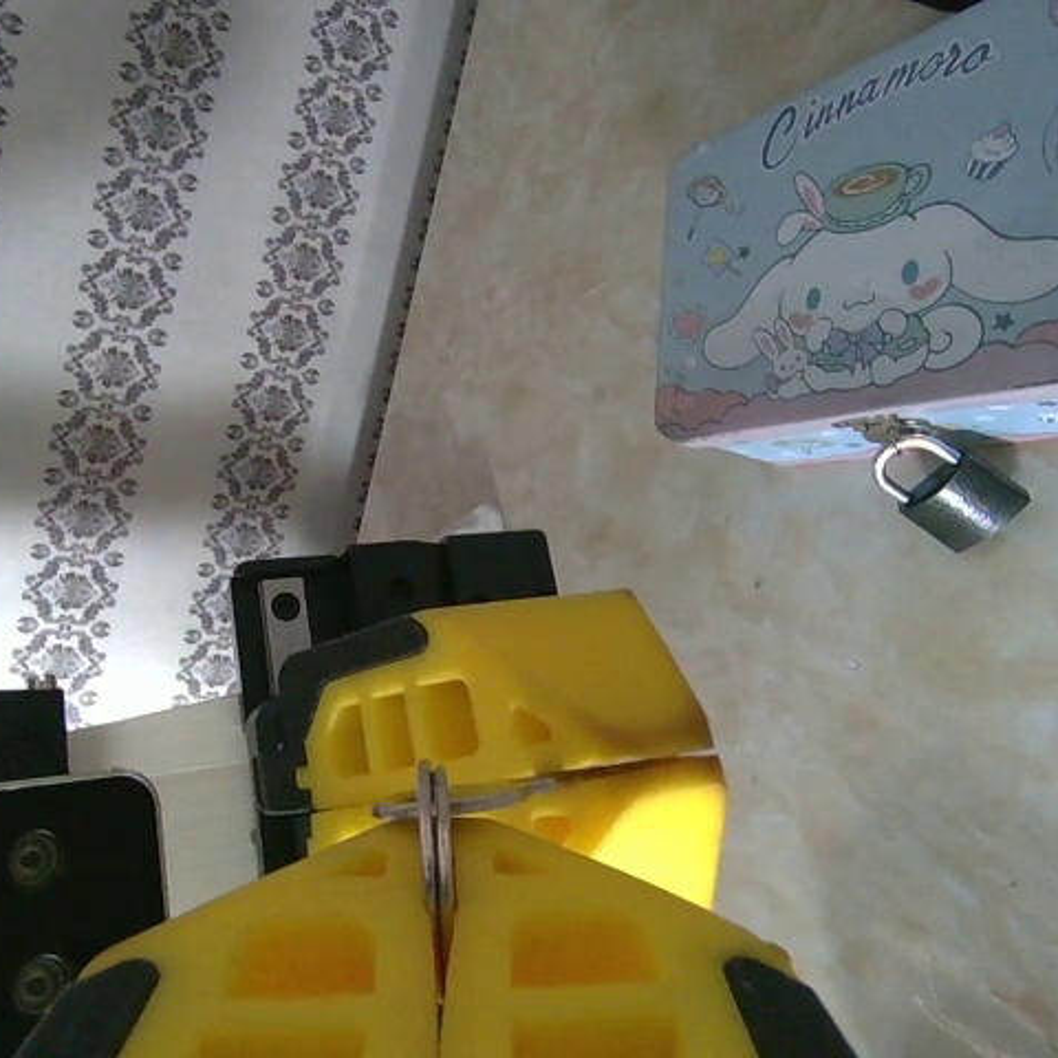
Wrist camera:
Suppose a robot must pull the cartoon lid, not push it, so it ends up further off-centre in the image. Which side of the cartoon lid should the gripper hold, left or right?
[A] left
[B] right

[B] right

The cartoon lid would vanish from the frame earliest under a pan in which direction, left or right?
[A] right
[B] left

[B] left

